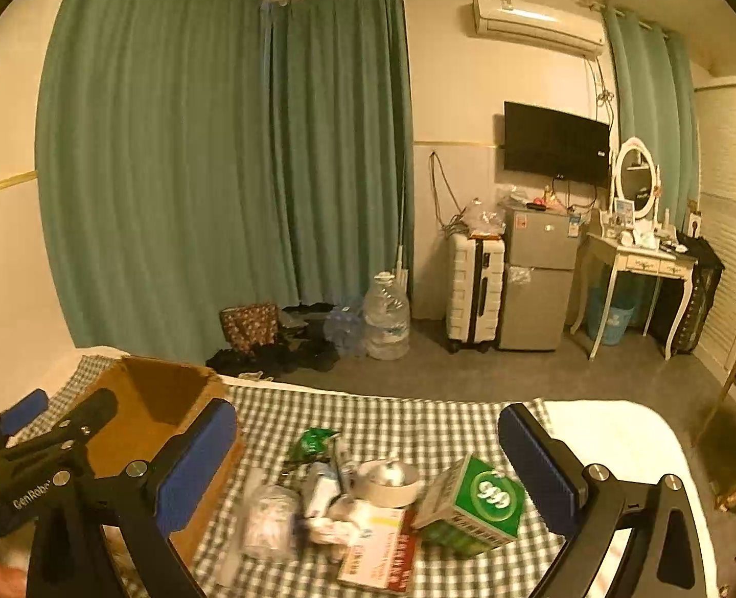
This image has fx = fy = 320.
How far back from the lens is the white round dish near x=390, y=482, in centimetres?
about 31.8 centimetres
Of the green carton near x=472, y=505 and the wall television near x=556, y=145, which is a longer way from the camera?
the wall television
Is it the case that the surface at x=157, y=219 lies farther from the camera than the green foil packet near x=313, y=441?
yes
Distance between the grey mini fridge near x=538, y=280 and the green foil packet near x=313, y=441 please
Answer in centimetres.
about 148.9 centimetres
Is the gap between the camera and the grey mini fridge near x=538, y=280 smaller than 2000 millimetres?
yes
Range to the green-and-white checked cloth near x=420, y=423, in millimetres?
about 456 millimetres
